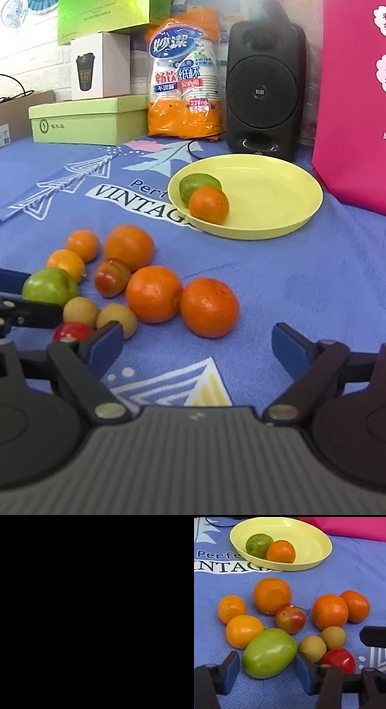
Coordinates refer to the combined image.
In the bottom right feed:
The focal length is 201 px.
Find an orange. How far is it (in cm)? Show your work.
Location: (281, 551)
Endpoints: (267, 550), (295, 553)
Apparent size = sqrt((295 - 267)^2 + (553 - 550)^2) = 28 px
Real size: about 4.2 cm
Depth = focal length * real size / apparent size = 201 * 4.2 / 28 = 30.2 cm
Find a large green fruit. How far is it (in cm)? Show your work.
Location: (269, 652)
Endpoints: (248, 674), (289, 634)
Apparent size = sqrt((289 - 248)^2 + (674 - 634)^2) = 57 px
Real size: about 4.6 cm
Depth = focal length * real size / apparent size = 201 * 4.6 / 57 = 16.2 cm
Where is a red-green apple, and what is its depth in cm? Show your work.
Location: (290, 618)
Endpoints: (277, 611), (303, 626)
Apparent size = sqrt((303 - 277)^2 + (626 - 611)^2) = 30 px
Real size: about 3.0 cm
Depth = focal length * real size / apparent size = 201 * 3.0 / 30 = 20.1 cm
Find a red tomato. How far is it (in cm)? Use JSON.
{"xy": [338, 660], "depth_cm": 15.2}
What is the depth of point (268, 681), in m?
0.162
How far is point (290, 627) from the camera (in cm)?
19.6
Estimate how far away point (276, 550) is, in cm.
28.5
